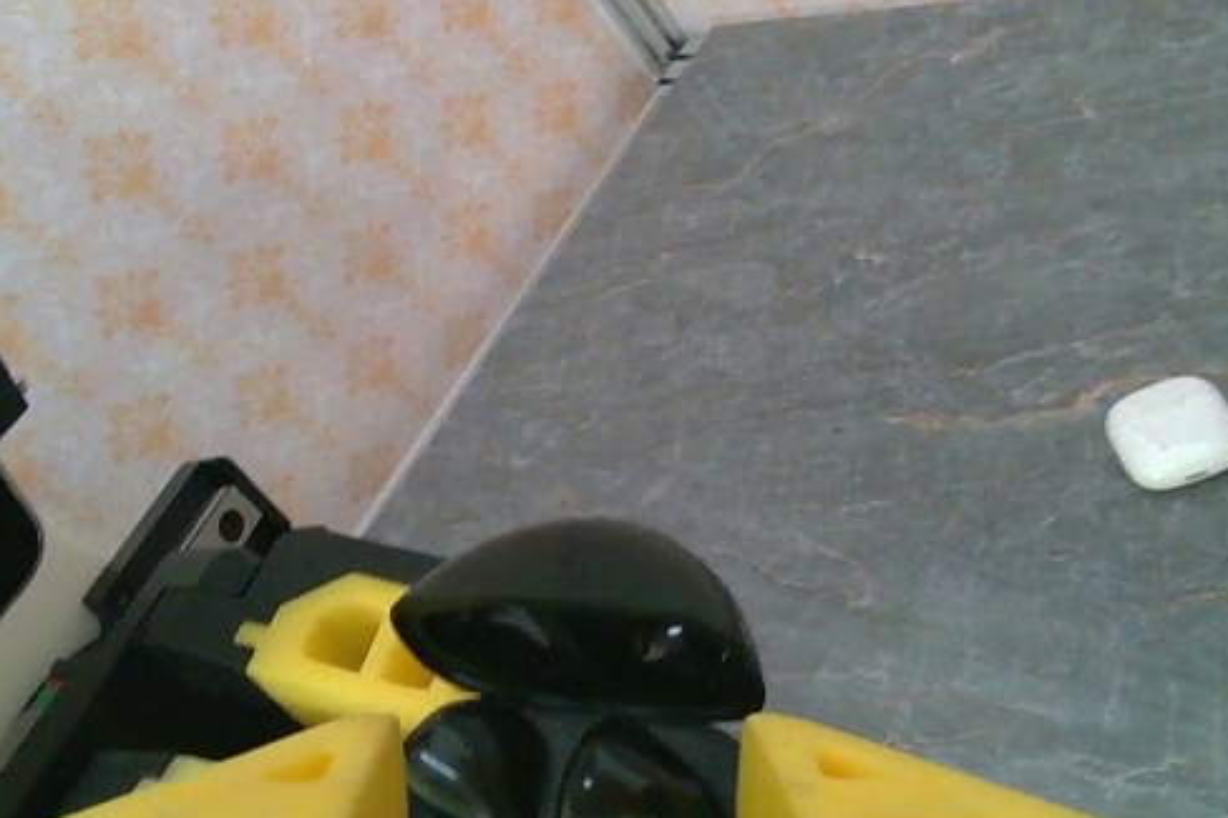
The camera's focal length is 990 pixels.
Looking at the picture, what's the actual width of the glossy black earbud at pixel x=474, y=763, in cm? 1.5 centimeters
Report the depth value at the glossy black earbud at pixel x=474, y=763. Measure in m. 0.107 meters
